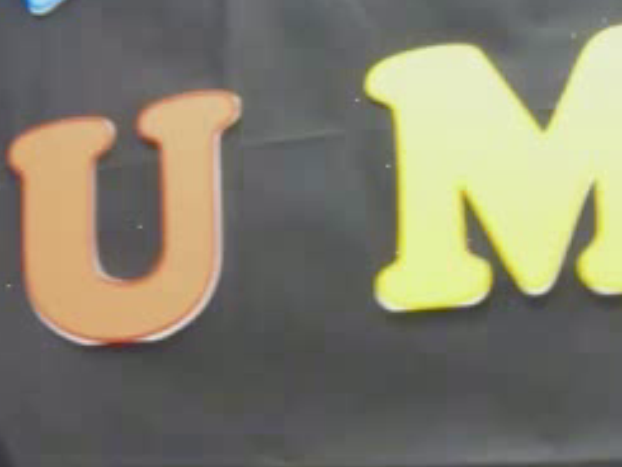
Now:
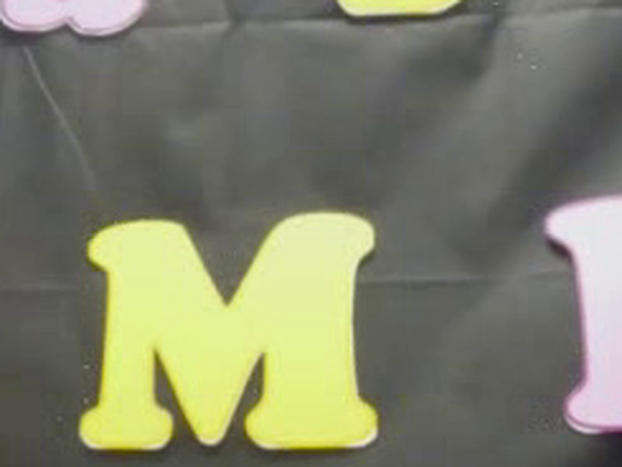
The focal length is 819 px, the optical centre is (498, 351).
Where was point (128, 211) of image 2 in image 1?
[408, 38]
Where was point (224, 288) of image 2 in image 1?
[538, 111]
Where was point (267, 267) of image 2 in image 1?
[587, 85]
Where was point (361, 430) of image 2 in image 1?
out of view
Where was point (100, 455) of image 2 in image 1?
[403, 319]
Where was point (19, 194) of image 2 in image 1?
[271, 36]
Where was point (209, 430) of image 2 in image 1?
[535, 277]
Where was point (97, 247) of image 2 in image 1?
[376, 80]
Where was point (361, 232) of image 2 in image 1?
out of view
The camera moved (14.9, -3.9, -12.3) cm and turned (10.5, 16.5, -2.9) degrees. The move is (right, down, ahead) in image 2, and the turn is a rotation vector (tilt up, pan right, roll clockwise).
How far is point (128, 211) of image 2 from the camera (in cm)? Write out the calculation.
Match in image 1: (408, 38)
Lens distortion: too large to triangulate
Estimated depth ≈ 92.8 cm
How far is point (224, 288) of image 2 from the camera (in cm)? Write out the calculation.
Match in image 1: (538, 111)
Lens distortion: too large to triangulate
Estimated depth ≈ 92.9 cm
